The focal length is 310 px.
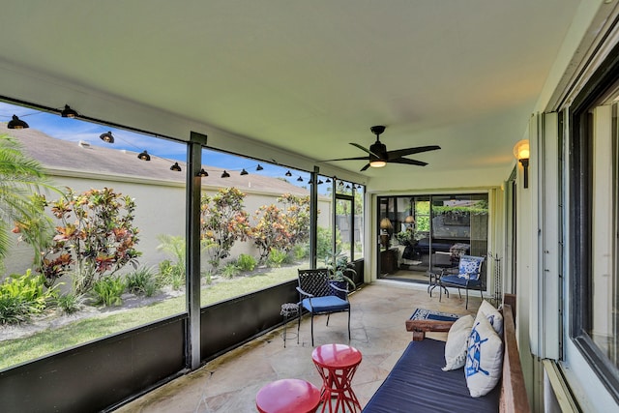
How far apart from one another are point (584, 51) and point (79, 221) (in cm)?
338

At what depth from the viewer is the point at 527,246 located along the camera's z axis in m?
2.57

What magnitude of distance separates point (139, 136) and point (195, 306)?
1750mm

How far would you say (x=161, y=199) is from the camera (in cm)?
309

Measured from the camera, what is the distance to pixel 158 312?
9.80 ft

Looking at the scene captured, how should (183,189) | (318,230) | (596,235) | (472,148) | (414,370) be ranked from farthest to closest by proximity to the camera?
(318,230) > (472,148) > (183,189) > (414,370) > (596,235)

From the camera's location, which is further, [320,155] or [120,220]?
[320,155]

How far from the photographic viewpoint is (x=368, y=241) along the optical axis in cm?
723

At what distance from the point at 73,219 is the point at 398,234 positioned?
6.25 metres

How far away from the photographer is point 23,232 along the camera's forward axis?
7.19 feet

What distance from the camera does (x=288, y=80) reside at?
7.00 ft

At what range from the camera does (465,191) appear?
20.6 feet

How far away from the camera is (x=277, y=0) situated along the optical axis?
4.35ft

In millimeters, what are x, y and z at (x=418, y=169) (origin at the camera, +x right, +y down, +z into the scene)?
(2152, -727, 6090)

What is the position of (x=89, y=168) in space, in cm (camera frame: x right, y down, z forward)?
(-184, -31, 257)

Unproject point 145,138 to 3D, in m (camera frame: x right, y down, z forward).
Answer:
(-1.54, -0.64, 2.89)

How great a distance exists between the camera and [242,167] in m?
3.99

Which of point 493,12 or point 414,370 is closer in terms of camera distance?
point 493,12

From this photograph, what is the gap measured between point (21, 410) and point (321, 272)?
3.42m

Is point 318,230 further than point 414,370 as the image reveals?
Yes

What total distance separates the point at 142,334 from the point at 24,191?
1.48m

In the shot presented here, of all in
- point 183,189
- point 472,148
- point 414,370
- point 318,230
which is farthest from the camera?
point 318,230

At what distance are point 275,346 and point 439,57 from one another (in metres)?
3.37
